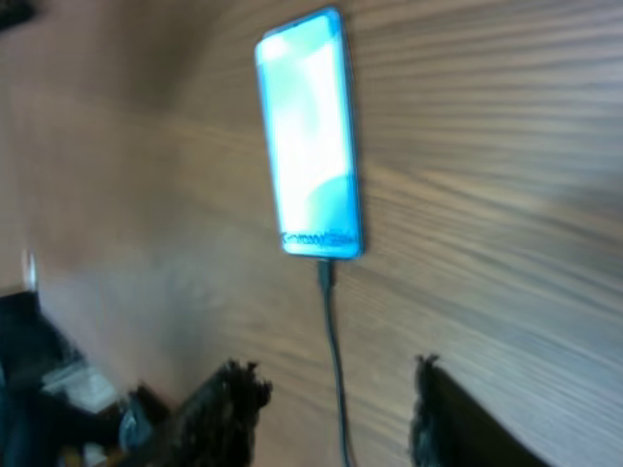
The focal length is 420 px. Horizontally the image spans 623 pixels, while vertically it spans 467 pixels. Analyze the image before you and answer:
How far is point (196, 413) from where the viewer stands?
0.070 metres

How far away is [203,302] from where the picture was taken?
436 millimetres

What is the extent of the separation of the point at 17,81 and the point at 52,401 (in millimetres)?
1567

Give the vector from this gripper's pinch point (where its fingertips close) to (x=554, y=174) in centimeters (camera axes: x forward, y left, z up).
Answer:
(9.9, -11.1, 6.3)

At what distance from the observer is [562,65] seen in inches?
7.22

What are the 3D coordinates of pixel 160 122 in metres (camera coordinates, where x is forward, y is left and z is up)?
(0.426, 0.148, 0.110)

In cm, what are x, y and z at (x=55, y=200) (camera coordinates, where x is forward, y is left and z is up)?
(67.9, 39.6, 5.1)

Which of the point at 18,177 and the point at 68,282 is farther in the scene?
the point at 18,177

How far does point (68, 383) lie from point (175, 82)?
11.127 feet

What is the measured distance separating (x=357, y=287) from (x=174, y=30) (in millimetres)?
280

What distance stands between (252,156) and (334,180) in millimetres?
94

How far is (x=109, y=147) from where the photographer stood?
0.513 meters

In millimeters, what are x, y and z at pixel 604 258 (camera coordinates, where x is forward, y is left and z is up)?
(187, -137, -12)

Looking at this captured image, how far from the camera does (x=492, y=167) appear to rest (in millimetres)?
214

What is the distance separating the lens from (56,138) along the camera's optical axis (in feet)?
2.048

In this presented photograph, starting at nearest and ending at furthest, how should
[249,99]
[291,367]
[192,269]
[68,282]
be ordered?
[249,99]
[291,367]
[192,269]
[68,282]

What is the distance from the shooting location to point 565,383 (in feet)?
0.686

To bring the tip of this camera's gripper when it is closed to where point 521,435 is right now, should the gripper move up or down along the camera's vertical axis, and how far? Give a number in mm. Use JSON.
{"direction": "down", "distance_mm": 81}

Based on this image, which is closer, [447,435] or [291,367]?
[447,435]

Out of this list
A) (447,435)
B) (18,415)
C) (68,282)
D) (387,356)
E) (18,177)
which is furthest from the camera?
(18,415)

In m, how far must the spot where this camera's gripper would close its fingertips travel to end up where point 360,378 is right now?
0.227

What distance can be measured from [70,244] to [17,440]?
4.154 ft

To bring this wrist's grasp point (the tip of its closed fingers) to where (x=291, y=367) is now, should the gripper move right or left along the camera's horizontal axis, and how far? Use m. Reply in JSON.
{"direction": "left", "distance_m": 0.023}

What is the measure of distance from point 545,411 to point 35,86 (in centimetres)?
75.0

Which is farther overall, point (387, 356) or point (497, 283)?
point (387, 356)

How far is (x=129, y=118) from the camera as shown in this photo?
467mm

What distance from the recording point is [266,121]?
1.053 ft
